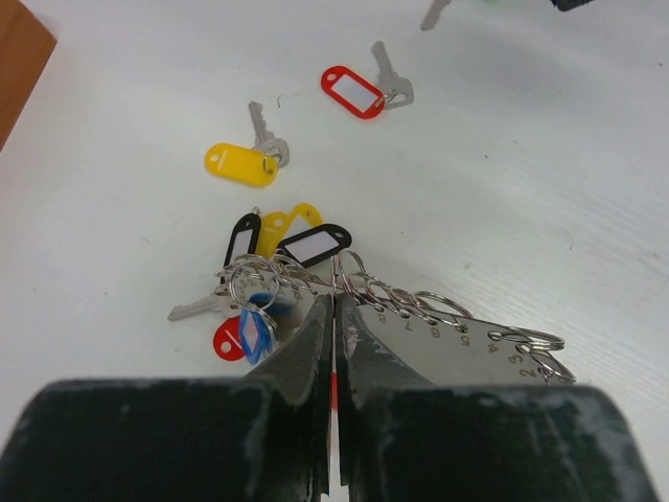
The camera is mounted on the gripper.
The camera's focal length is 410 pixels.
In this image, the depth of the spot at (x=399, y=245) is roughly 23.5cm.
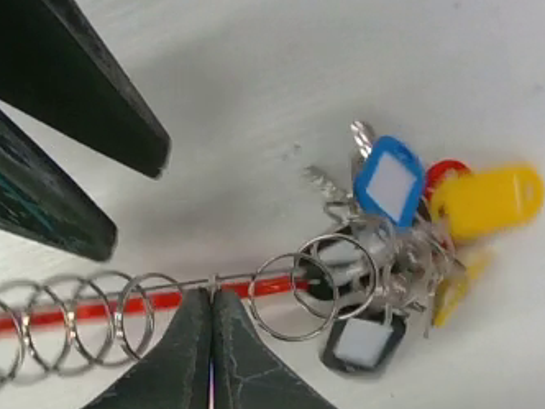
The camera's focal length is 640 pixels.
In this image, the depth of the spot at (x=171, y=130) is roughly 25.2cm.
